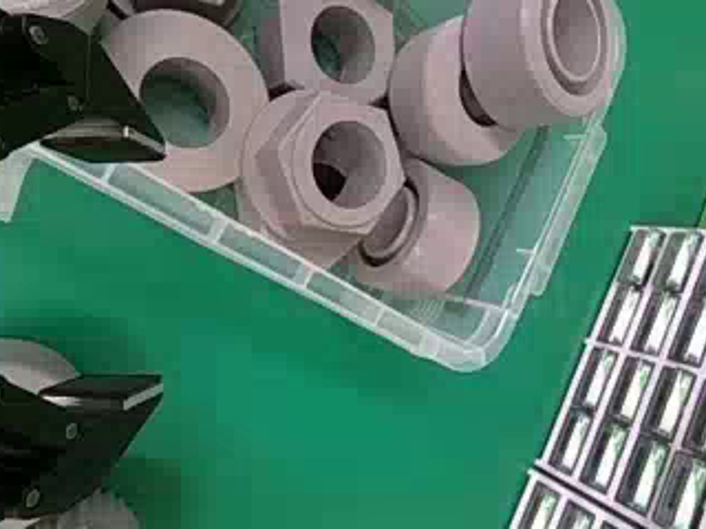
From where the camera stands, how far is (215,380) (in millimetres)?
357

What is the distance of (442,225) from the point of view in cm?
31.6

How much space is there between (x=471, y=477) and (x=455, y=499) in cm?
2.8

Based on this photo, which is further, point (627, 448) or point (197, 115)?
point (627, 448)

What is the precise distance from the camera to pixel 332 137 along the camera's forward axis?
300 mm

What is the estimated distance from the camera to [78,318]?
311mm

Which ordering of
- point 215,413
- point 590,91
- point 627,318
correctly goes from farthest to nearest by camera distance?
point 627,318 → point 215,413 → point 590,91

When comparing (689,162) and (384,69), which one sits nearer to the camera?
(384,69)

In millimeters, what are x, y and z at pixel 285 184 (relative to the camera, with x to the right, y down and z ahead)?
(-37, -44, 264)

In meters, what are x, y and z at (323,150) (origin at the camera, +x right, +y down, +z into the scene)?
(-0.019, -0.074, 0.313)

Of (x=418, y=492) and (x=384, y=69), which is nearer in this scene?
(x=384, y=69)

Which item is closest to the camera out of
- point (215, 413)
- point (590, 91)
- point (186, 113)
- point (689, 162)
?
point (590, 91)

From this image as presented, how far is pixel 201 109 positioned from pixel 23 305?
0.167 meters

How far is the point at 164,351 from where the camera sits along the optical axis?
33.8cm

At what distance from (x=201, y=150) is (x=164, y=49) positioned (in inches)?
2.25

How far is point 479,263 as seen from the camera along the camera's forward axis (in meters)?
0.353

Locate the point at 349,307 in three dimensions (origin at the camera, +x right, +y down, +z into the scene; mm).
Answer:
(-2, 22, 245)

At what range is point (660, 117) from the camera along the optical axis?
60.9 cm

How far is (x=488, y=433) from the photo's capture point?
1.685 ft

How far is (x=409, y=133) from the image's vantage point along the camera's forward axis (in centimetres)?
32.4

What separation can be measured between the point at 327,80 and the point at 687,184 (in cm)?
60.1

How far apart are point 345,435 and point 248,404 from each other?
0.098 metres

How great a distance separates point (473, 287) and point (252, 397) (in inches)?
7.45
